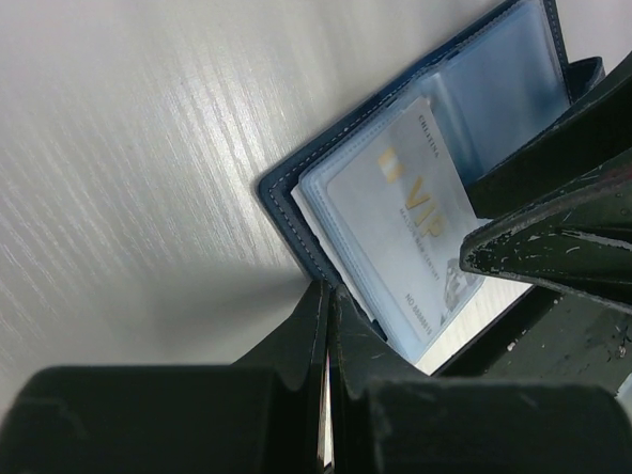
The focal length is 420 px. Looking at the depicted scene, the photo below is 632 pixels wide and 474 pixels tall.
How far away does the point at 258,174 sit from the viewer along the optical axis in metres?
0.14

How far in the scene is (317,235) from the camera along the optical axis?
144mm

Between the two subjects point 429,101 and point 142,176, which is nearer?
point 142,176

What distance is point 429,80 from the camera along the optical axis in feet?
0.51

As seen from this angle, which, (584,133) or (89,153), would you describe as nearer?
(89,153)

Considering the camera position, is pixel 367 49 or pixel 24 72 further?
pixel 367 49

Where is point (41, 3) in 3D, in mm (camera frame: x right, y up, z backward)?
(-65, 55, -100)

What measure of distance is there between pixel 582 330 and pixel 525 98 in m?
0.17

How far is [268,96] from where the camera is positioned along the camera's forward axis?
0.437ft

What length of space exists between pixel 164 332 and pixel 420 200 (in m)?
0.10

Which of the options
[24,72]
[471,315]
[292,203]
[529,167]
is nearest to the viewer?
[24,72]

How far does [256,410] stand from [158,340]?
0.10 meters

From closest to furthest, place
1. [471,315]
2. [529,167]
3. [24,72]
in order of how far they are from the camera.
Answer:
[24,72]
[529,167]
[471,315]

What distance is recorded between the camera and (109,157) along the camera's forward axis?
0.369 ft

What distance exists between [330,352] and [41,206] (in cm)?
8.2

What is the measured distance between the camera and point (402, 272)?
6.30 inches

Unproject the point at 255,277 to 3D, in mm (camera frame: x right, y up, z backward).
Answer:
(-20, -13, -140)

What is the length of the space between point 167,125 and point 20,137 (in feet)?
0.12

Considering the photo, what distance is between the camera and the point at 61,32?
10.3 cm

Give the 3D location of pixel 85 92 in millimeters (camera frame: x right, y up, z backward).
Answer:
(-59, 37, -107)

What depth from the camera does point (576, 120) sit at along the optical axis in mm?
145

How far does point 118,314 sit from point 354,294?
79mm

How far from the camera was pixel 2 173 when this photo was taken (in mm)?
101
